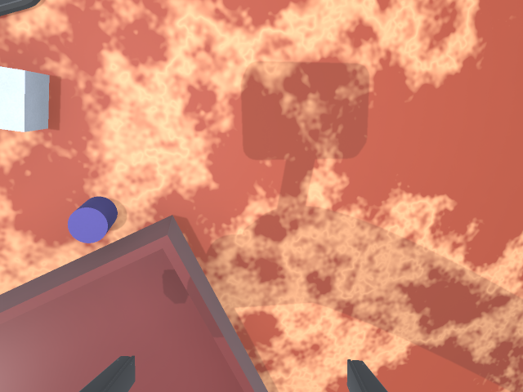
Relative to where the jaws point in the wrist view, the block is 11 cm up.
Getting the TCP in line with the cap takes 7 cm left and 6 cm up.
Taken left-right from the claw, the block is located 9 cm left.
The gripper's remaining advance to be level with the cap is 3 cm.
